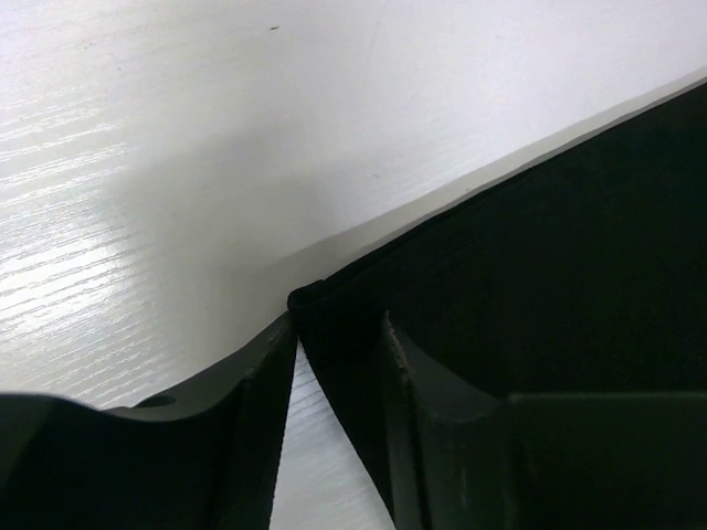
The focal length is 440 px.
At what distance from the camera does pixel <625, 416> appear? Reply in plain English. -> Seen from the camera, pixel <625, 416> lies at a depth of 3.3cm.
Which is nearer to us in this shot, pixel <424, 393> or pixel <317, 89>? Reply in plain English. -> Of pixel <317, 89> and pixel <424, 393>, the one nearer the lens is pixel <424, 393>.
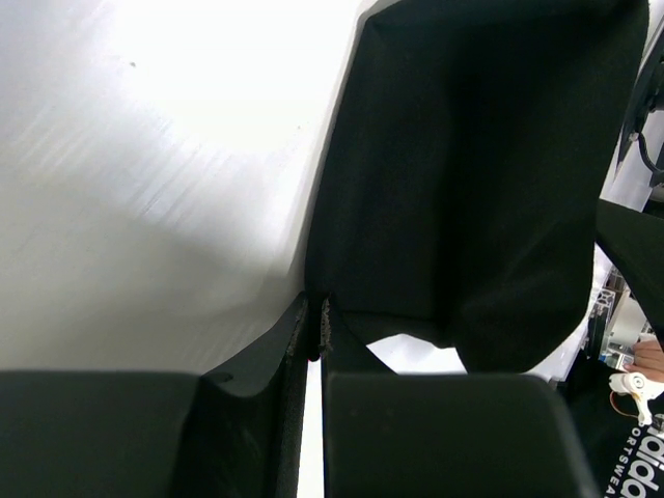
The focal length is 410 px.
At what distance from the camera does pixel <629, 157> appear? Reply in plain English. -> Seen from the camera, pixel <629, 157> lies at a depth of 58.4cm.
Which is nearer to us in this shot, pixel <31, 250> or pixel <270, 225>? Reply in plain English. -> Of pixel <270, 225> and pixel <31, 250>, the one nearer the lens is pixel <31, 250>.
